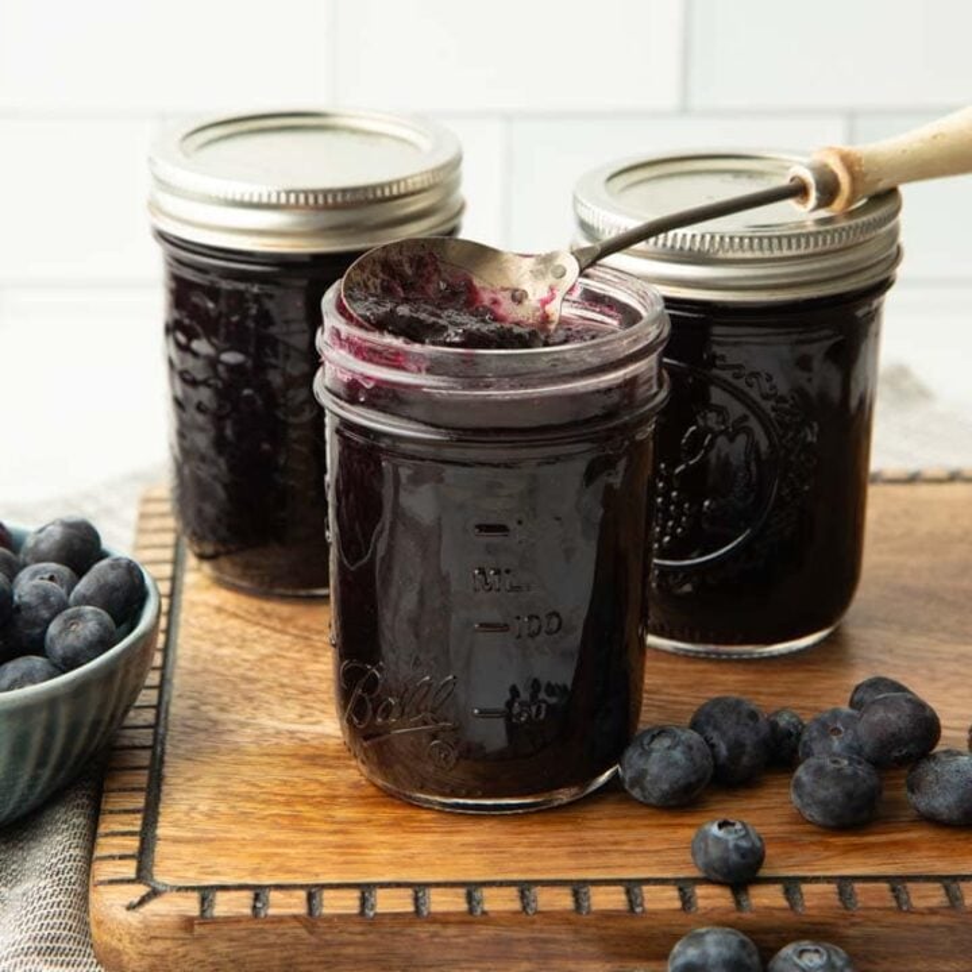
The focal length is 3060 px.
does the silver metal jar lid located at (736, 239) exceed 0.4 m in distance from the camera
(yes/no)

yes

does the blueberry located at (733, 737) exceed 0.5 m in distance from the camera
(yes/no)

yes

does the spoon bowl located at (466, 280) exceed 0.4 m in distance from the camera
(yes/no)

yes

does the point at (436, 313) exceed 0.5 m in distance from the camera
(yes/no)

yes

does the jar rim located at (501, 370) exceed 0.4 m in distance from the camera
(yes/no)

yes

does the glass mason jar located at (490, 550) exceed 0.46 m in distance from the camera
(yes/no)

yes

